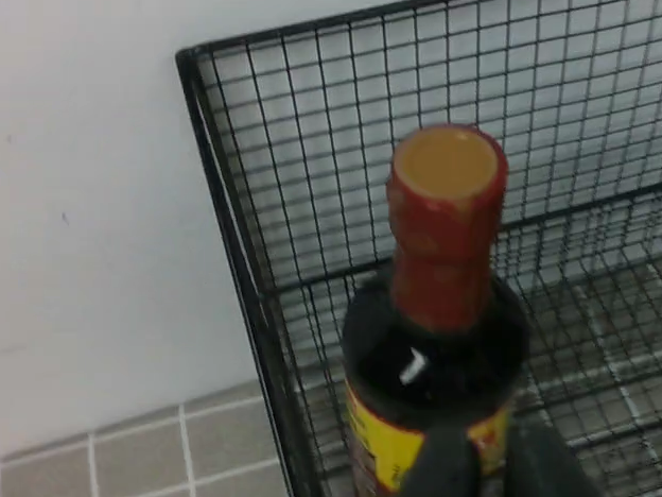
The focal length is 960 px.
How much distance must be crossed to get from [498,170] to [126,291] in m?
0.27

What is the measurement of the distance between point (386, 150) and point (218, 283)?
107 mm

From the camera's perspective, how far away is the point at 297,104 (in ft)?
1.36

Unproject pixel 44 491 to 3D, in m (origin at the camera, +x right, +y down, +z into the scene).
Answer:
(-0.147, 0.126, 0.527)

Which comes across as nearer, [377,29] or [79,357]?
[377,29]

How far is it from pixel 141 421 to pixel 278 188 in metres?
0.18

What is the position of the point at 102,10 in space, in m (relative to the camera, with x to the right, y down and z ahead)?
(-0.079, -0.084, 0.356)

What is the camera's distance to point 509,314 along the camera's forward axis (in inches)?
12.28

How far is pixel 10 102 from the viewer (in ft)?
1.24

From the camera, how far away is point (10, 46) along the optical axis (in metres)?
0.36

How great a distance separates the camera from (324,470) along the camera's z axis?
506mm

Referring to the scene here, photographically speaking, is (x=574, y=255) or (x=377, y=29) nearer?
(x=377, y=29)

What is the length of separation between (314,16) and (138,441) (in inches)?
10.47

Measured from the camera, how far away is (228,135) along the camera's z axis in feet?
1.36

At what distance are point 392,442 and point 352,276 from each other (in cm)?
19.4

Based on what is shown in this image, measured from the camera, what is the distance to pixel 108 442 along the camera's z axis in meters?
0.54

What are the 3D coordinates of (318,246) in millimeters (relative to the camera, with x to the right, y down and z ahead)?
(-6, -1, 486)

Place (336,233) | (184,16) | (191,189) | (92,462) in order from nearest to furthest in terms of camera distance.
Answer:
(184,16) → (191,189) → (336,233) → (92,462)

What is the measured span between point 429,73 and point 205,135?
10.7 centimetres

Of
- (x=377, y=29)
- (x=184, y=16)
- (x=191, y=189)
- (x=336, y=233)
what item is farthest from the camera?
(x=336, y=233)

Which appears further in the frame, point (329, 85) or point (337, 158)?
point (337, 158)

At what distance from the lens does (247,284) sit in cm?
39.7

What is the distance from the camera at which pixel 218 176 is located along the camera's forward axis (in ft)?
1.23
